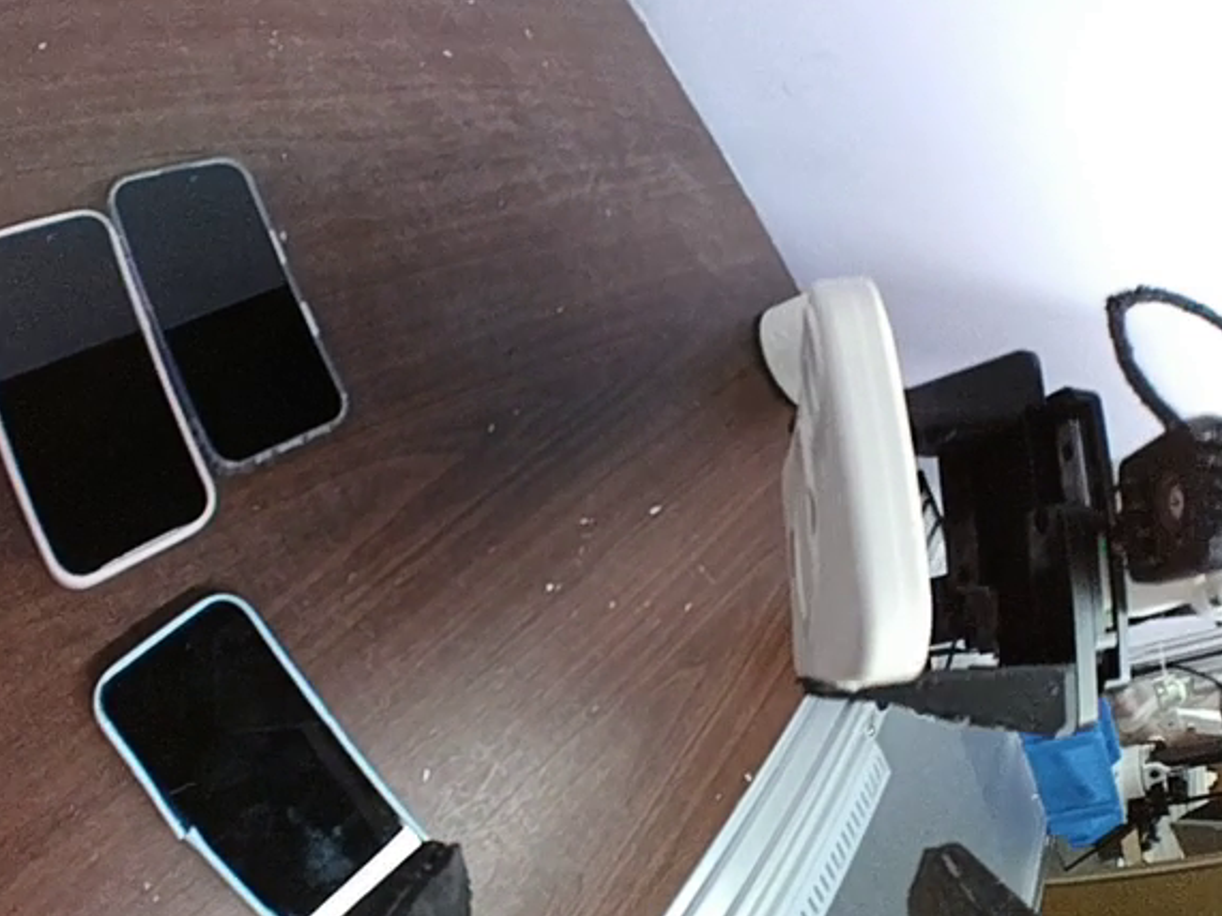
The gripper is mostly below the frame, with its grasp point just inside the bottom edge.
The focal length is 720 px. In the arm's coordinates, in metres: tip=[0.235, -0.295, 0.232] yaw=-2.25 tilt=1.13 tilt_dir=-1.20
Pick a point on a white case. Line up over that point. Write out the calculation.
White case: pixel (857, 482)
Going straight down, the gripper lands at: (280, 830)
Error right in the image ≈ 0.012 m
Error up in the image ≈ 0.061 m
Image right, in the arm's axes = (cos(yaw), sin(yaw)) = (cos(-2.25), sin(-2.25)) = (-0.628, -0.778)
Image up, in the arm's axes = (-sin(yaw), cos(yaw)) = (0.778, -0.628)
Move = error right * image right + error up * image up = 0.012 * (-0.628, -0.778) + 0.061 * (0.778, -0.628) = (0.040, -0.048) m
New position = tip + move = (0.235, -0.295) + (0.040, -0.048) = (0.275, -0.343) m
Length of the move = sqrt(0.040^2 + (-0.048)^2) = 0.062 m
Lined up already (within 0.02 m)? 0.062 >= 0.02, so no
